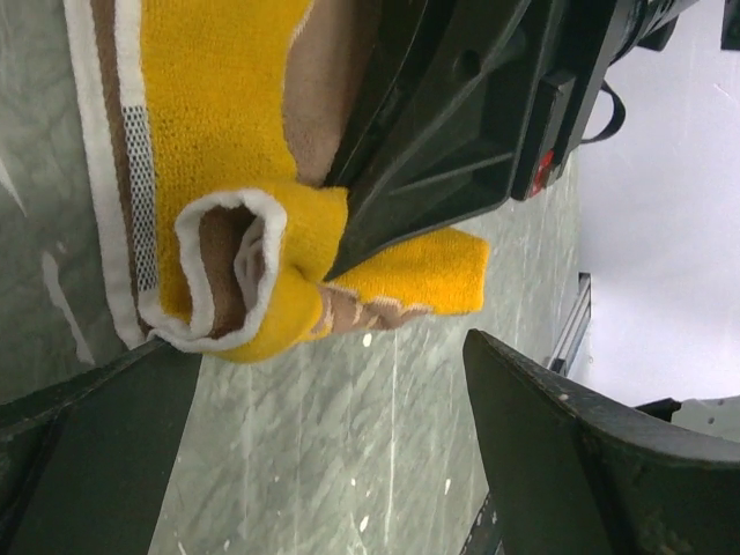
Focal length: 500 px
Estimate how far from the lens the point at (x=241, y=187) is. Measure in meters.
Looks like 0.139 meters.

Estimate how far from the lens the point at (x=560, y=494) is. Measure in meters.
Looks like 0.084 meters.

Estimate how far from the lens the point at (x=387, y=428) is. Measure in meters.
Looks like 0.262 meters.

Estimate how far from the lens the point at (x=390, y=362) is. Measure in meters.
Looks like 0.259 meters.

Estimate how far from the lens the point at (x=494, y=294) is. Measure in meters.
Looks like 0.386 meters.

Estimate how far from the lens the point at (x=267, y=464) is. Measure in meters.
Looks like 0.186 meters.

